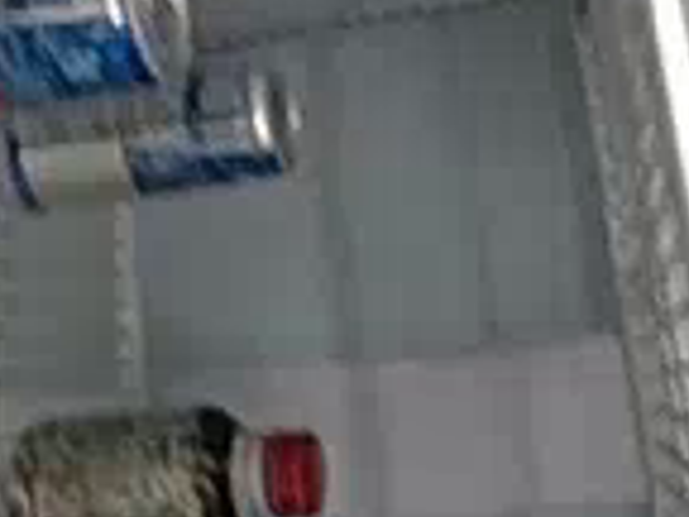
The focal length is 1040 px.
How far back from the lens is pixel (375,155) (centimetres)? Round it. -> 60
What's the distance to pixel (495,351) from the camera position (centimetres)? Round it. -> 56
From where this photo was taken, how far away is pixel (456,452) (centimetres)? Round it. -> 56
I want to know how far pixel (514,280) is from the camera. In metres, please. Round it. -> 0.58
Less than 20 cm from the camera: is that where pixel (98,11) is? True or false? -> false
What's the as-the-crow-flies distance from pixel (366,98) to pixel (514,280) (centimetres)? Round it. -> 14
